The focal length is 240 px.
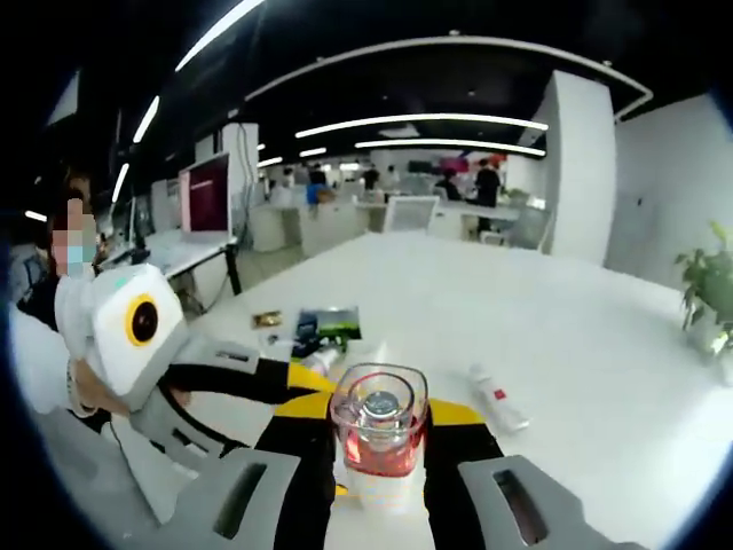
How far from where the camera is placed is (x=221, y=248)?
514 mm

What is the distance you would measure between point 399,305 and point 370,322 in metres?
0.09

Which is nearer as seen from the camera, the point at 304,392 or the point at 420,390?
the point at 420,390

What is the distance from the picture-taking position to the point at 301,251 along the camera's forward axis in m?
3.44

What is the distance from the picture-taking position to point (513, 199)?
3.31 m

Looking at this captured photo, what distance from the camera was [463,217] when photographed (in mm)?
2384

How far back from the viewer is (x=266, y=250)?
11.756ft

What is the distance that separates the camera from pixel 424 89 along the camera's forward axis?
3.08m

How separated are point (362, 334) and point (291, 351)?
0.407ft

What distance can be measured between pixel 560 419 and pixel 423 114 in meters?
4.92

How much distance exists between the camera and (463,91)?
116.67 inches

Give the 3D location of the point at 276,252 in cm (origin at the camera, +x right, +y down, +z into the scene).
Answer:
(-164.8, -52.7, 353.6)

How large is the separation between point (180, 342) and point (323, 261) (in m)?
0.67

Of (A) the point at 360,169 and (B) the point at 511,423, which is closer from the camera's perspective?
(B) the point at 511,423

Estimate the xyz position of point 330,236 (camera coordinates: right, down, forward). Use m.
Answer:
(-0.624, -0.604, 2.871)

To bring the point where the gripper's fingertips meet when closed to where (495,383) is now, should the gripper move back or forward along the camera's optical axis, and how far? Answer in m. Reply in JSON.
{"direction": "forward", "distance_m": 0.128}

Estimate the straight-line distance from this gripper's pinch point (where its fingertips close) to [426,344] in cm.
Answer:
26.4

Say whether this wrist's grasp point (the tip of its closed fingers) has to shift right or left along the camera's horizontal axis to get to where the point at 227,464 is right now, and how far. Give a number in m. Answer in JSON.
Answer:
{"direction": "left", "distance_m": 0.056}

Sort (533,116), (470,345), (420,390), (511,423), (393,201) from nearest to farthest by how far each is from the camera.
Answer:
(420,390) < (511,423) < (470,345) < (393,201) < (533,116)

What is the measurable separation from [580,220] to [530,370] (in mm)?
2654

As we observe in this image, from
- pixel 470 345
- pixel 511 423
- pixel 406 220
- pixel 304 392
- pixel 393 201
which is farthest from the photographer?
pixel 406 220

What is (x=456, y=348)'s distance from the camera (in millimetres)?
365

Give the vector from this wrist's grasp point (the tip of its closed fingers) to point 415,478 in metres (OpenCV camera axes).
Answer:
(0.021, 0.128, 0.050)

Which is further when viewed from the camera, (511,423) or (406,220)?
(406,220)

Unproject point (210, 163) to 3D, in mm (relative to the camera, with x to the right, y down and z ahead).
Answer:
(-480, -344, 488)

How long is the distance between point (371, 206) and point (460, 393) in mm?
2596

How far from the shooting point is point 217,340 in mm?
145
